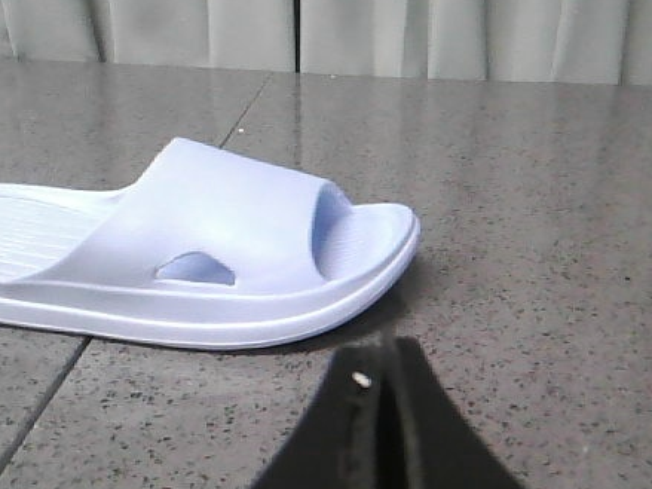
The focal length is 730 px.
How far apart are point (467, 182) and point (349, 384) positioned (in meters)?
0.384

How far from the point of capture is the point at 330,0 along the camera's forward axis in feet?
2.277

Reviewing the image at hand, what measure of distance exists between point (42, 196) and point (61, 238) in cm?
4.7

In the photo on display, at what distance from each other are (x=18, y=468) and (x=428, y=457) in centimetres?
19.7

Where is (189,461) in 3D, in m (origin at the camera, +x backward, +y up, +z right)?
(-0.243, -0.069, -0.043)

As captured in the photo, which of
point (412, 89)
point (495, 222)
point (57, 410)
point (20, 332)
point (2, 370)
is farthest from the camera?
point (412, 89)

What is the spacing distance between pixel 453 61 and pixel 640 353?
0.468 m

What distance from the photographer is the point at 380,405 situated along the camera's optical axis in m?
0.095

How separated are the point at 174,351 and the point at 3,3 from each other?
570 millimetres

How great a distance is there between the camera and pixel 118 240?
291 mm

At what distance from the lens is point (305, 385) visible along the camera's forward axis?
0.279 metres

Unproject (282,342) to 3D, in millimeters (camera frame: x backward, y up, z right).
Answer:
(-303, -40, -17)

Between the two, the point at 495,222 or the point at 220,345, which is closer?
the point at 220,345

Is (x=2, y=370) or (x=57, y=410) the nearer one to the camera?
(x=57, y=410)

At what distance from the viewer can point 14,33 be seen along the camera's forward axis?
2.427 ft

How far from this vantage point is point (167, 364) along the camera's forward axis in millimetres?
291

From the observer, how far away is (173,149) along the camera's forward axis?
334 mm

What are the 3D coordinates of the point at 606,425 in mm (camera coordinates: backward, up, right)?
(-257, -63, 98)

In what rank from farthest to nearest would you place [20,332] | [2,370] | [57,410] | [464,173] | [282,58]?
1. [282,58]
2. [464,173]
3. [20,332]
4. [2,370]
5. [57,410]

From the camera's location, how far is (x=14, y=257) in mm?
318

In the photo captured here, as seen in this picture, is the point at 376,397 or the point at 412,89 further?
the point at 412,89

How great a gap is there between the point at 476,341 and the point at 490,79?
47.4 cm

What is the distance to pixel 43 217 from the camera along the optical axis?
1.157 ft
